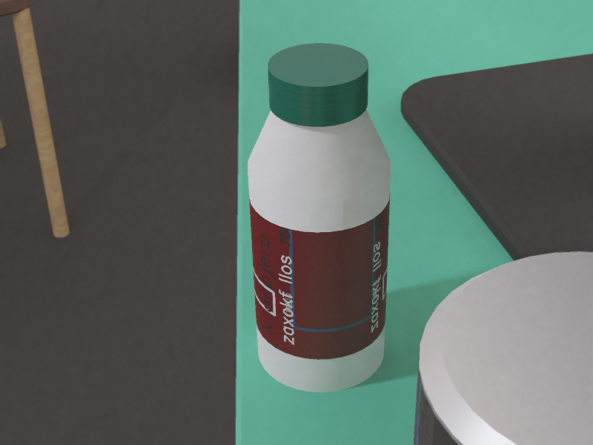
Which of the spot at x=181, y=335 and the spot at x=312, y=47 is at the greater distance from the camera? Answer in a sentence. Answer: The spot at x=181, y=335 lies farther out.
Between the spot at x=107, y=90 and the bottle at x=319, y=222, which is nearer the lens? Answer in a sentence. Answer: The bottle at x=319, y=222 is closest.
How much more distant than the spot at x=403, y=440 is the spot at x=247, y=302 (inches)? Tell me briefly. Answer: About 2.4 in.
